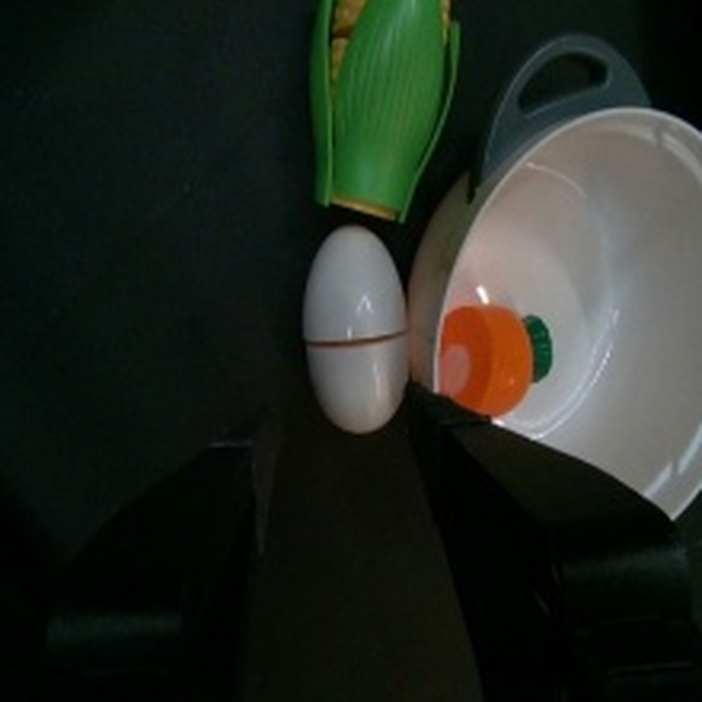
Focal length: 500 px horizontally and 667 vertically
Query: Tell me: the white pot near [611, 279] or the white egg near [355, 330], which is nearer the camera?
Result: The white egg
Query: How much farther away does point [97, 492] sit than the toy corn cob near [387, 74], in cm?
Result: 5.1 cm
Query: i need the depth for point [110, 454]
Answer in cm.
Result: 19.4 cm
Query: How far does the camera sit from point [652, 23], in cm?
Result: 18.9 cm
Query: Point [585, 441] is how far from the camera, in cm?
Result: 21.4 cm
